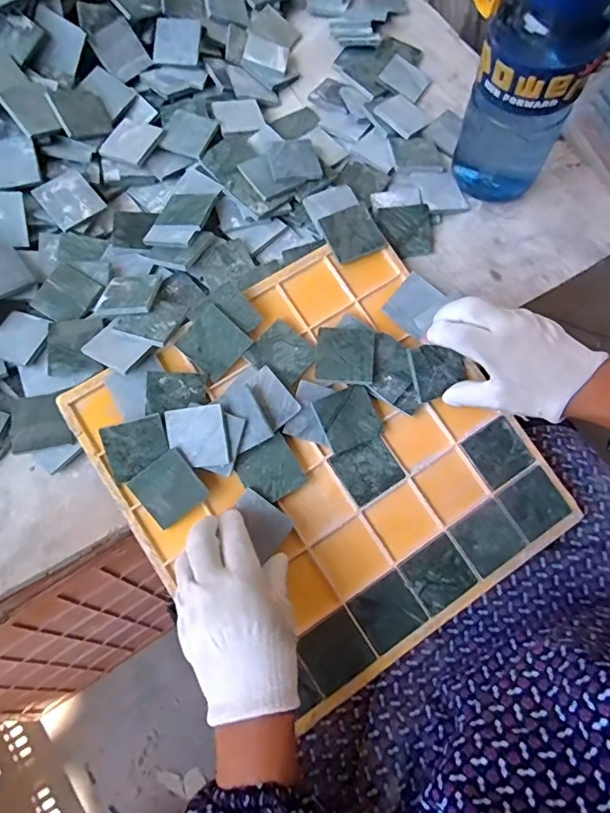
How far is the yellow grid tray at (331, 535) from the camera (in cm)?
42.7
